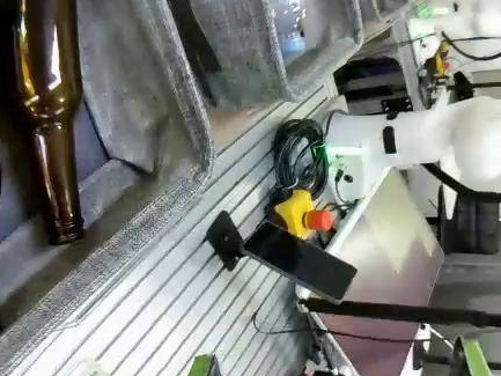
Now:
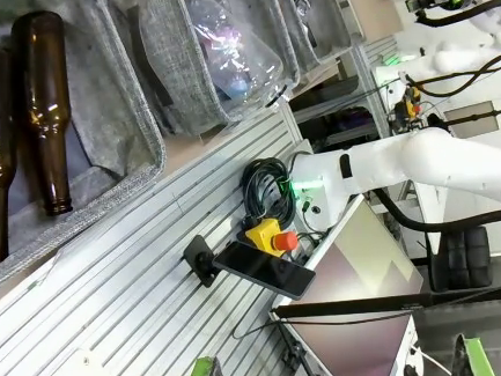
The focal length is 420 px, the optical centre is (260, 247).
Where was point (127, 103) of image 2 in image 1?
[164, 73]
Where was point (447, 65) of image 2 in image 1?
[484, 27]
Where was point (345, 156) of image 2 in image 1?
[389, 129]
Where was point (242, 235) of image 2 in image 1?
[271, 209]
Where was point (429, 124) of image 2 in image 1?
[457, 83]
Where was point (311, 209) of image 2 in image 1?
[344, 179]
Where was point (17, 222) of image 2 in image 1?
[8, 253]
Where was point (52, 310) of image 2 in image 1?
hidden
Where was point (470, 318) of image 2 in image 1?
[470, 281]
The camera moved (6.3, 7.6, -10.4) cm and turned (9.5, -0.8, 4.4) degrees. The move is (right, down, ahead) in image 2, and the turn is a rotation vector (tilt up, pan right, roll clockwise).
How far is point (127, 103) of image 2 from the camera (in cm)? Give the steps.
Match in image 1: (164, 73)
Lens distortion: too large to triangulate
Depth by eye: about 39.4 cm
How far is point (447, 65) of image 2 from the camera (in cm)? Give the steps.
Match in image 1: (484, 27)
Lens distortion: too large to triangulate
Depth by eye: about 175.8 cm
